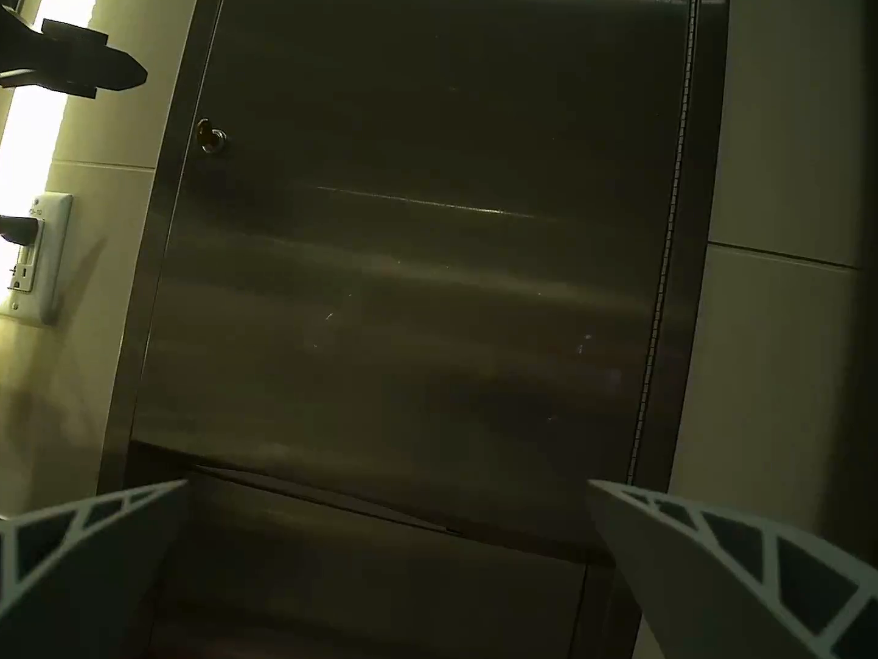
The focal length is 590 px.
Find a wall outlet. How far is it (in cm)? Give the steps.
Pixel: (39, 254)
Opposite edges: (21, 321), (59, 192)
Apparent size = sqrt((59 - 21)**2 + (321 - 192)**2) = 134 px
Real size ~ 12.0 cm
Distance from the camera = focal length * real size / apparent size = 590 * 12.0 / 134 = 52.8 cm
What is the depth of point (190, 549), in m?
0.48
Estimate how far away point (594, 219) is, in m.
0.41
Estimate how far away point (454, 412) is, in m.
0.43
